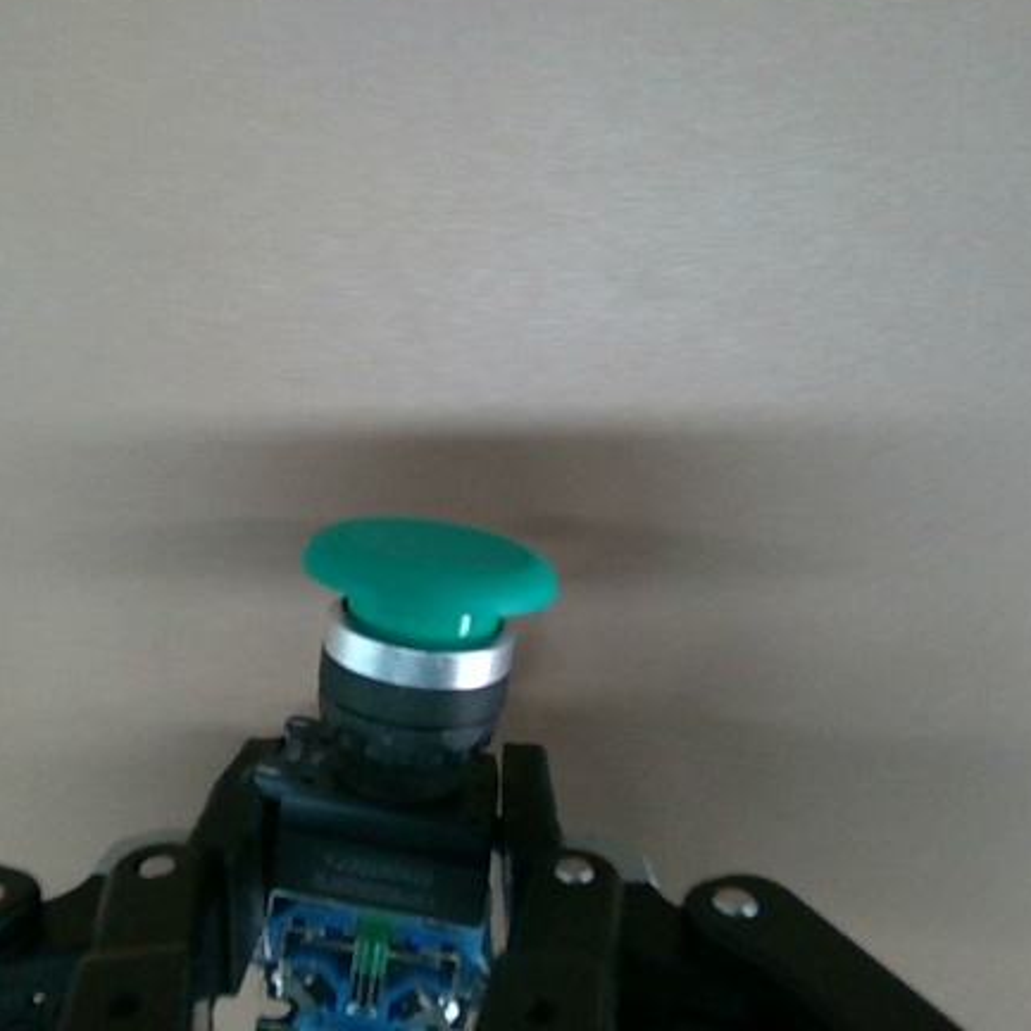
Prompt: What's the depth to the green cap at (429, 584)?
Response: 5 inches

